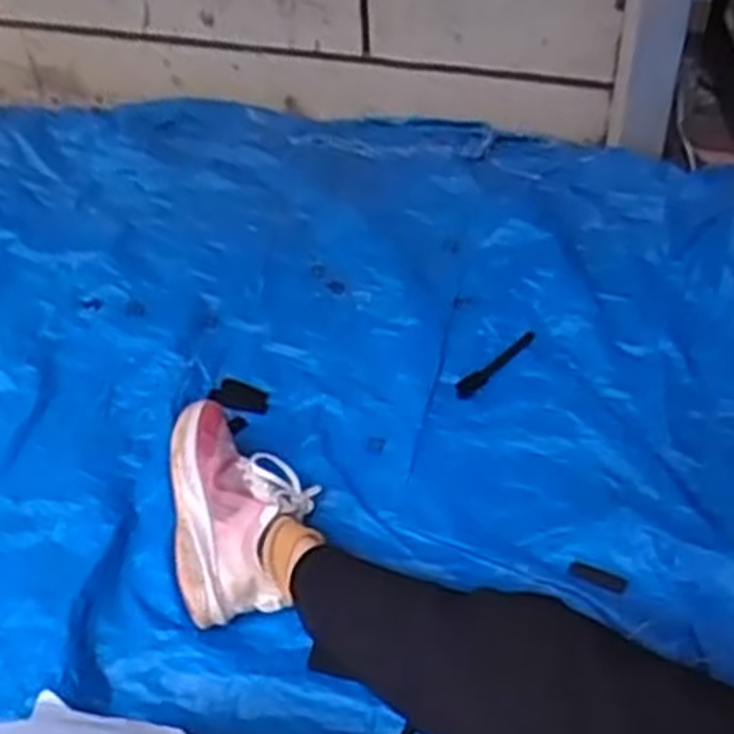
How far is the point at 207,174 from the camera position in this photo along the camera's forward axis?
4.726 ft

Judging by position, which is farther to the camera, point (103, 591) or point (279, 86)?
point (279, 86)

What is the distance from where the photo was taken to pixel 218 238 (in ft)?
4.422

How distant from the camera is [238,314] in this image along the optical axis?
1270 millimetres

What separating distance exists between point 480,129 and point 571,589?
81.0 centimetres

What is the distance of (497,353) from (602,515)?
10.54 inches

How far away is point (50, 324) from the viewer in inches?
49.30

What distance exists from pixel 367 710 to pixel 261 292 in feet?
1.987

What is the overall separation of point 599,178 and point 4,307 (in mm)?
798

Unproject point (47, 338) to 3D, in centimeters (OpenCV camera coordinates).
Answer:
(-38.3, -3.1, 123.6)

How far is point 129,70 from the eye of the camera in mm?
1533

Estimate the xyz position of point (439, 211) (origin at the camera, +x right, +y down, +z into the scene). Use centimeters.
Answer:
(10.2, -21.1, 138.7)

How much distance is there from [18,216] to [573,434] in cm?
79.4

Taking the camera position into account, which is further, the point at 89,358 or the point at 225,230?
the point at 225,230

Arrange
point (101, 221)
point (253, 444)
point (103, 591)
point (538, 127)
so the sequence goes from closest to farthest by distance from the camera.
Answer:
point (103, 591) → point (253, 444) → point (101, 221) → point (538, 127)

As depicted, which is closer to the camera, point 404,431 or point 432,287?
point 404,431

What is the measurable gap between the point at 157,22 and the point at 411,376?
2.205ft

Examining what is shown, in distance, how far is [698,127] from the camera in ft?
5.293

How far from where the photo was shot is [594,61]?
1.518m

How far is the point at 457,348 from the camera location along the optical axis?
1206 millimetres

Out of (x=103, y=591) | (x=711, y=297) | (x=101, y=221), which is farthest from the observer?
(x=101, y=221)

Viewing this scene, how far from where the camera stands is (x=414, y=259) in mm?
1323

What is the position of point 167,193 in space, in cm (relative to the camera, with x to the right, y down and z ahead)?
(-27.0, -23.3, 140.9)
